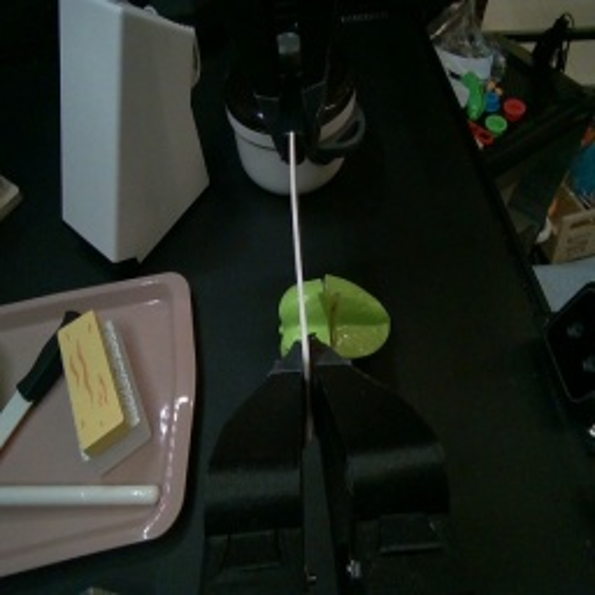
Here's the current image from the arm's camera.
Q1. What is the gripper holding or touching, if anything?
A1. The gripper is holding a thin, pale stick or cord between its black fingers.

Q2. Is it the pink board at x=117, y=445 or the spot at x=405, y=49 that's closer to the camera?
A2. pink board at x=117, y=445

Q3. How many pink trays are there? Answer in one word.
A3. One

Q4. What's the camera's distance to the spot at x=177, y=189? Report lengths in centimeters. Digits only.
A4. 32.1

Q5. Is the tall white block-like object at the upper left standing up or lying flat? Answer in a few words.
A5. Standing up

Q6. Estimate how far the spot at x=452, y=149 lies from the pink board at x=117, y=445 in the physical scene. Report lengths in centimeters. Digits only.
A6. 33.6

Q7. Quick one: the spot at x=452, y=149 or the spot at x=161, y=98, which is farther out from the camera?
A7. spot at x=452, y=149

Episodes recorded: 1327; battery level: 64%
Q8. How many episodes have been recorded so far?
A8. 1327 episodes have been recorded so far.

